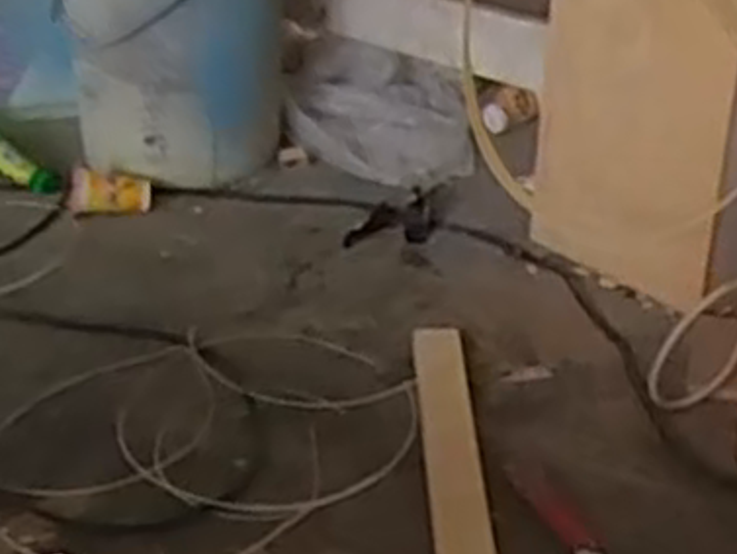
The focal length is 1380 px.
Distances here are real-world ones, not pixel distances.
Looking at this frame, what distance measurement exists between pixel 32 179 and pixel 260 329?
18.77 inches

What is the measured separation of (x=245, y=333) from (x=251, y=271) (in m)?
0.200

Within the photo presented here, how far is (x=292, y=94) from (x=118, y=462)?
0.745 m

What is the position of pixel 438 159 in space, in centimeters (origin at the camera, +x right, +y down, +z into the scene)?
(10.3, -17.2, 200.8)

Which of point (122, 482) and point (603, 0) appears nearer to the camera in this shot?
point (122, 482)

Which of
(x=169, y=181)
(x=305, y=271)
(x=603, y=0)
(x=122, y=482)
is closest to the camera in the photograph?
(x=122, y=482)

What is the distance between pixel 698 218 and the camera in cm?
155.7

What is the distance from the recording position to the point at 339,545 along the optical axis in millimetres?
1280

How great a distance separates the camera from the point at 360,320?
1.603 meters

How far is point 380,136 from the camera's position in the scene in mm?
2012

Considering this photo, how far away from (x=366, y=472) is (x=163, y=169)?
705mm

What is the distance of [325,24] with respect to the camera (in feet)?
6.744

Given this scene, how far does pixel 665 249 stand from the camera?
1.582m

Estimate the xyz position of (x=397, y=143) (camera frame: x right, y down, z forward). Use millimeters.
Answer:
(43, -195, 2014)

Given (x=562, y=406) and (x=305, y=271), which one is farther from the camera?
(x=305, y=271)

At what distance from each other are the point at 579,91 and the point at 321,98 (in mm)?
552

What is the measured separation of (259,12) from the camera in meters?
1.796

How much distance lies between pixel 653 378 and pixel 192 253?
2.029ft

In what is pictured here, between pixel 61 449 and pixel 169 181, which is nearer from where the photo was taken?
pixel 61 449

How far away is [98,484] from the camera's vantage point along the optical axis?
134.6 cm

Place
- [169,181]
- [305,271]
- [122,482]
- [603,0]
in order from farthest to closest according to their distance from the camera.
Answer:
[169,181]
[305,271]
[603,0]
[122,482]

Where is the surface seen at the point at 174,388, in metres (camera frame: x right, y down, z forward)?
(-0.202, 0.116, 1.470)

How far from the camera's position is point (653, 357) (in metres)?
1.490
